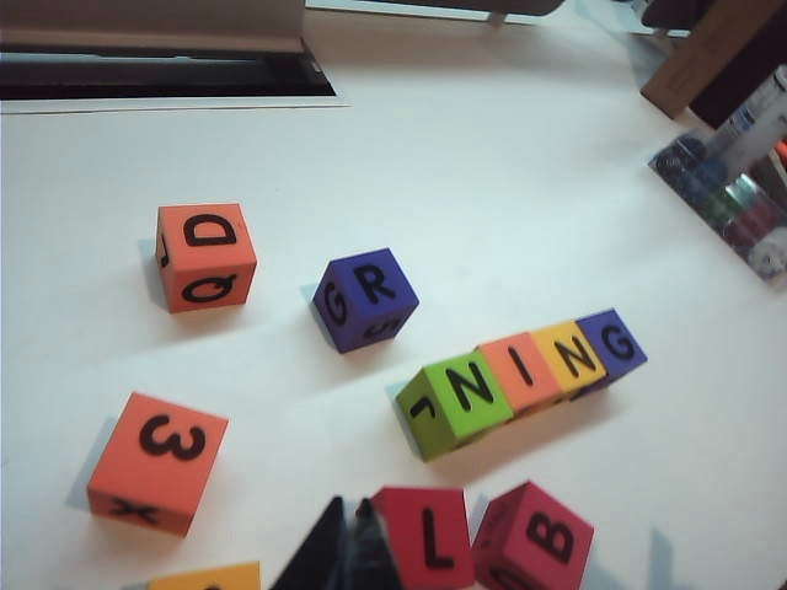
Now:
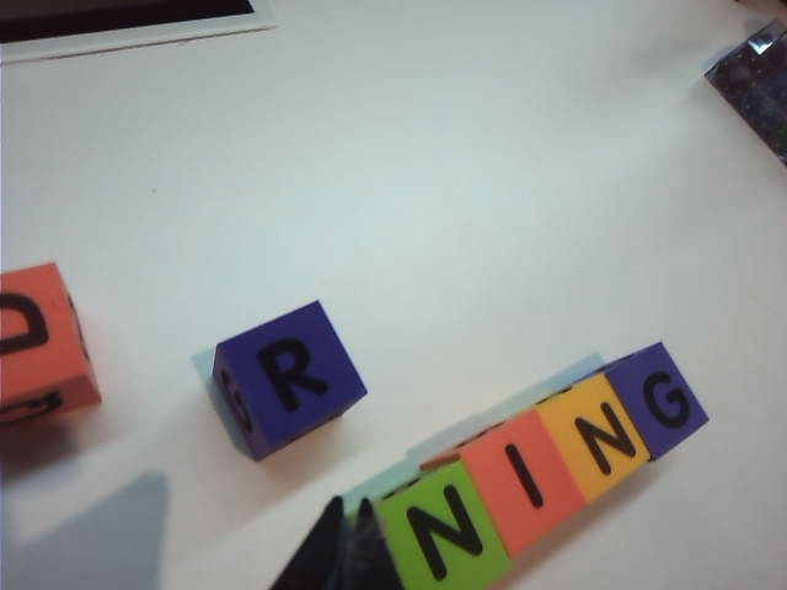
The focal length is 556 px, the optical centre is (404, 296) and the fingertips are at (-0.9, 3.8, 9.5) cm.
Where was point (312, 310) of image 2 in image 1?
[385, 253]
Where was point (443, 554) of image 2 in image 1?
[468, 398]
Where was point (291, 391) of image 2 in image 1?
[374, 293]
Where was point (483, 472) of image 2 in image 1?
[494, 359]
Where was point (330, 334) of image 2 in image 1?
[396, 267]
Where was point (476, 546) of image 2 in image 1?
[489, 398]
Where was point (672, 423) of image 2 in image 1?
[621, 356]
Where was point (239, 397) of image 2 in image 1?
[340, 296]
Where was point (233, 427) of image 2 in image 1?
[325, 331]
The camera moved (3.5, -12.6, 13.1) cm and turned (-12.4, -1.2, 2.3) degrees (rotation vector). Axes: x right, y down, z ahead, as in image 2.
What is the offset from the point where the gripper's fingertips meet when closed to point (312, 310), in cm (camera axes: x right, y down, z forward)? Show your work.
Match in image 1: (385, 253)
Lens distortion: small
Corrected for the turn = (385, 253) rotated by (12.4, 1.2, -2.3) degrees = (392, 129)
Parallax in y = 129 − 310 = -181 px
Pixels from centre = 129 − 296 = -167 px
Depth = (focal length × move down − pixels from centre × move ahead) ÷ parallax = (556 × (-12.6) − (-167) × 13.1) ÷ (-181) = (-7005.6 − (-2187.7)) ÷ (-181) = -4817.9 ÷ (-181) = 26.6 cm
Right of the camera = (x − centre x) × depth ÷ focal length = (312 − 404) × 26.6 ÷ 556 = -4.4 cm
Down from the camera = (y − centre y) × depth ÷ focal length = (310 − 296) × 26.6 ÷ 556 = 0.7 cm
From the fingertips = (right, down, depth) − fingertips = (-4.4, 0.7, 26.6) − (-0.9, 3.8, 9.5) = (-3.5, -3.1, 17.1) cm
Would the fingertips close on that exact spot? no
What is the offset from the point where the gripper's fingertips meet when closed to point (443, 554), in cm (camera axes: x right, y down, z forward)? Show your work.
Match in image 1: (468, 398)
Lens distortion: small
Corrected for the turn = (468, 398) rotated by (12.4, 1.2, -2.3) degrees = (480, 274)
Parallax in y = 274 − 554 = -280 px
Pixels from centre = 274 − 296 = -22 px
Depth = (focal length × move down − pixels from centre × move ahead) ÷ parallax = (556 × (-12.6) − (-22) × 13.1) ÷ (-280) = (-7005.6 − (-288.2)) ÷ (-280) = -6717.4 ÷ (-280) = 24.0 cm
Right of the camera = (x − centre x) × depth ÷ focal length = (443 − 404) × 24.0 ÷ 556 = 1.7 cm
Down from the camera = (y − centre y) × depth ÷ focal length = (554 − 296) × 24.0 ÷ 556 = 11.1 cm
From the fingertips = (right, down, depth) − fingertips = (1.7, 11.1, 24.0) − (-0.9, 3.8, 9.5) = (2.6, 7.3, 14.5) cm
Would the fingertips close on that exact spot? no
